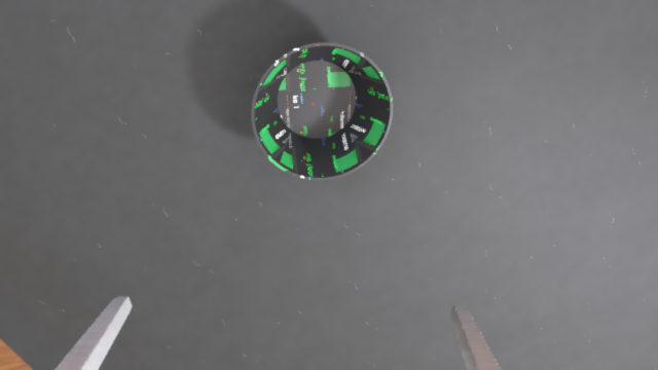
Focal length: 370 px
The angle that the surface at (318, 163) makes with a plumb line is 24 deg.
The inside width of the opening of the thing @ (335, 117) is 0.111m.
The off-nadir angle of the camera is 31 deg.
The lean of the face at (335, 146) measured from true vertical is 24 deg.
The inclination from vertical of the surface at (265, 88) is 24 deg.
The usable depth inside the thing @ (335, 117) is 0.044m.
